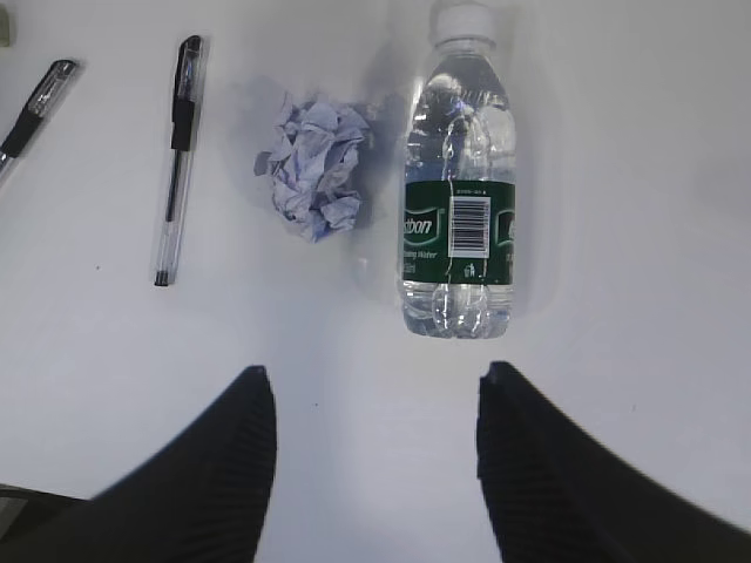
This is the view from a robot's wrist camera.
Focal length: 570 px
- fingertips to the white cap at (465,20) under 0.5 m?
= yes
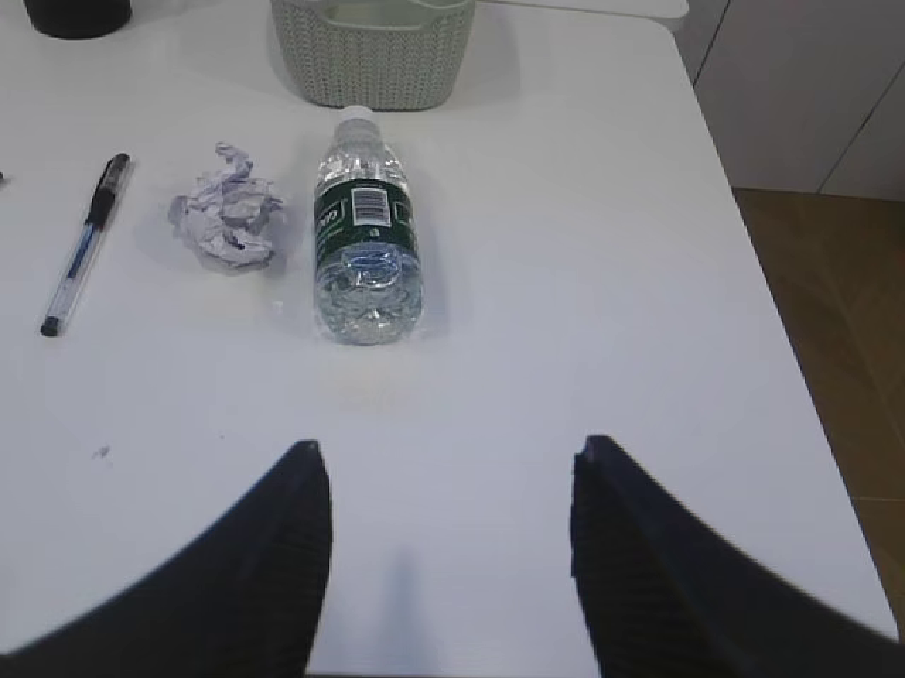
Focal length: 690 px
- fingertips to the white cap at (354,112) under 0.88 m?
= yes
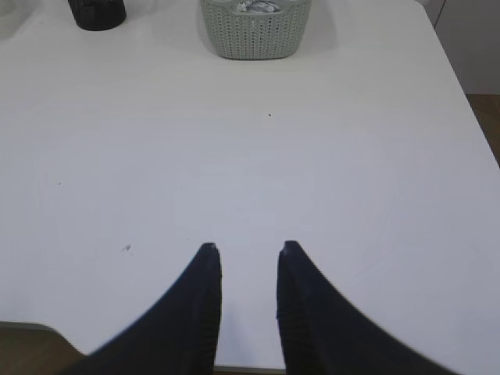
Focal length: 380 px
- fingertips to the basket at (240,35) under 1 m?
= yes
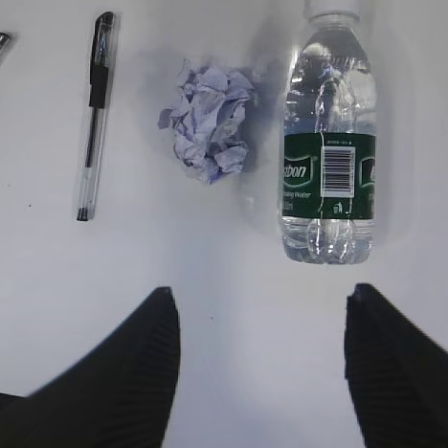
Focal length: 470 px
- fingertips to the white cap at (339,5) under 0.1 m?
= no
